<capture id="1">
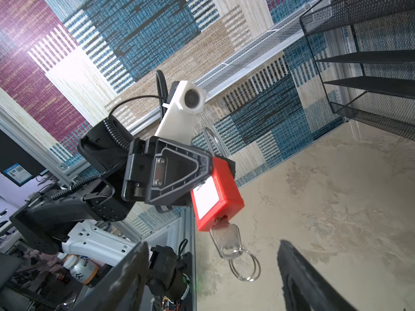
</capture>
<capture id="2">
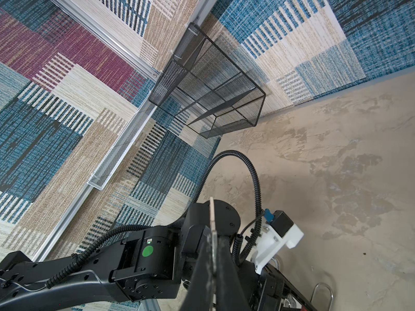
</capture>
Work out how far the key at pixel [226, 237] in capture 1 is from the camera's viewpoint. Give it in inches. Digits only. 5.0
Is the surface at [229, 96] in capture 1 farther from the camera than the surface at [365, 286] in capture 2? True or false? True
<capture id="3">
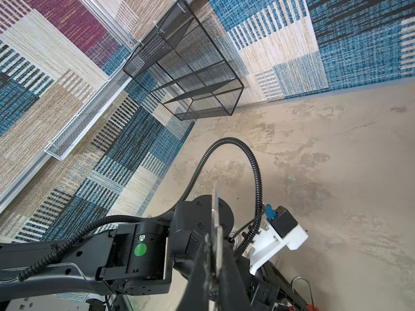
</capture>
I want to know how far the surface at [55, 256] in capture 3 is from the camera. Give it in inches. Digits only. 8.4
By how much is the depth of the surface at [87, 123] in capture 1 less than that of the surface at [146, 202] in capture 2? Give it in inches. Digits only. 6.7
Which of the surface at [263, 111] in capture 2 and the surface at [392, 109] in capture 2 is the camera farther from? surface at [263, 111] in capture 2
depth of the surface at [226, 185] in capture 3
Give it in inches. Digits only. 21.0
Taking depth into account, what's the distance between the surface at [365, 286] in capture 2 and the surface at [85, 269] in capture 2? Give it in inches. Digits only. 15.4
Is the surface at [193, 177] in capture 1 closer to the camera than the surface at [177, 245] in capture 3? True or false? True
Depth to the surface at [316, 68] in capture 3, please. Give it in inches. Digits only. 18.2
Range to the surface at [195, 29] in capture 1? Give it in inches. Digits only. 20.9
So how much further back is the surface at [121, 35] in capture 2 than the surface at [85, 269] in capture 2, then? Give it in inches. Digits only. 18.0
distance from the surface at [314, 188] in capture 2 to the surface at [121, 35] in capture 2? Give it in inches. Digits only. 32.8
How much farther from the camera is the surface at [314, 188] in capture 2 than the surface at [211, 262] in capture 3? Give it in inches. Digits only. 11.5
